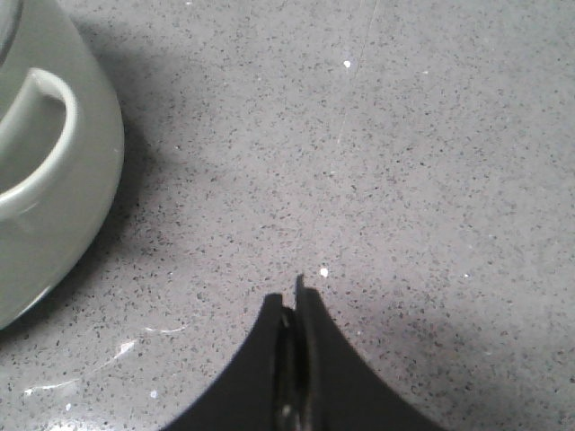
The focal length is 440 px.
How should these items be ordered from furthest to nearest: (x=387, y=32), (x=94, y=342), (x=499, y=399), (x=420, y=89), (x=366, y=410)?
(x=387, y=32), (x=420, y=89), (x=94, y=342), (x=499, y=399), (x=366, y=410)

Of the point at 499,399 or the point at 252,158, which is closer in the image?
the point at 499,399

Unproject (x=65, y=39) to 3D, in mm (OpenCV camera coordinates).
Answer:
(-110, -83, 224)

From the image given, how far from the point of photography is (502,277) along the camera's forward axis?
264 mm

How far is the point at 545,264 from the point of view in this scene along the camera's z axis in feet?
0.872

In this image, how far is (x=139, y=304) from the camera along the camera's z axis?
0.874 feet

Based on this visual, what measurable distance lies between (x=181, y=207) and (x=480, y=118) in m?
0.217

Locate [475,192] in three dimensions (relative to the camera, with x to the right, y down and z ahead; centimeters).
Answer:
(12.4, -0.8, 28.9)

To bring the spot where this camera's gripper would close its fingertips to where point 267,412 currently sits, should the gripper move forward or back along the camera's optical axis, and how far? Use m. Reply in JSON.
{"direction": "back", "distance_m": 0.051}

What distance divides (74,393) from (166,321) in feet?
0.199

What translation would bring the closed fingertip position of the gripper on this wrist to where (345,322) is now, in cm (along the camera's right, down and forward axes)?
(3.2, 3.6, 13.9)

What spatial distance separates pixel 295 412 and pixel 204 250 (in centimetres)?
18.4

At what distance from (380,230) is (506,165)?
98mm

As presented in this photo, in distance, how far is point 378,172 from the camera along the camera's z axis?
29.9cm

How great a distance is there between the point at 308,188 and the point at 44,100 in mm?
162

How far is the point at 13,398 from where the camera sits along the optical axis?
24.6cm

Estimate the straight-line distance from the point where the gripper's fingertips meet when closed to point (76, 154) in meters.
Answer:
0.115

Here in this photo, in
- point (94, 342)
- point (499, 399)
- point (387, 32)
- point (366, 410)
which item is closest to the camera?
point (366, 410)

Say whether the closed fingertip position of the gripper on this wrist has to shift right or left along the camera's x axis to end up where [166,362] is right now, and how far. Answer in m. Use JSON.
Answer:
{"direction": "left", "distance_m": 0.070}

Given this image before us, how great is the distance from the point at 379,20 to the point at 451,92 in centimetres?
8.9

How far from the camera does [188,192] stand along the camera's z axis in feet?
0.982

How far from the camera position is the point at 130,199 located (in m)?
0.299

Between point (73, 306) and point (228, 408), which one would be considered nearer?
point (228, 408)

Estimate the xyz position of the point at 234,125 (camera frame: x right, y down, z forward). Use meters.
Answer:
(-0.037, -0.058, 0.322)

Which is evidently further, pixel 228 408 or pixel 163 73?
pixel 163 73

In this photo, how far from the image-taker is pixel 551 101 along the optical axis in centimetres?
31.8

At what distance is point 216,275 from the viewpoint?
0.272 m
